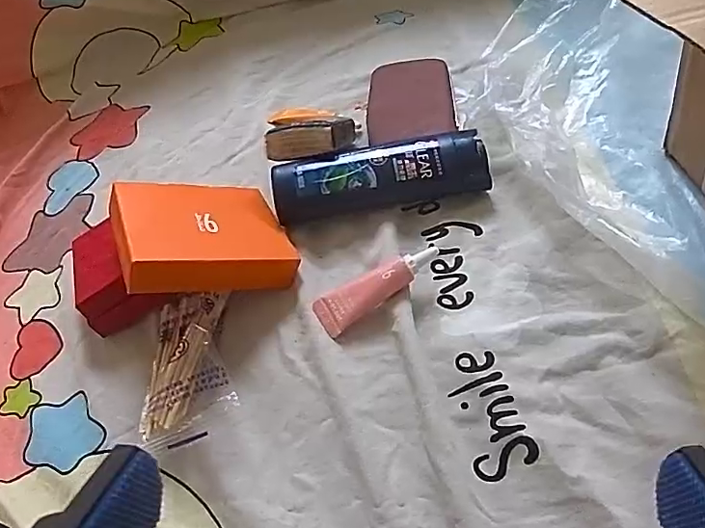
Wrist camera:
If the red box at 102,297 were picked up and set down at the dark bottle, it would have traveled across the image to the right.
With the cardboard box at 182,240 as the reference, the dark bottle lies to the right in the picture.
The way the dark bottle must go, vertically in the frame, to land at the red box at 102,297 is down.
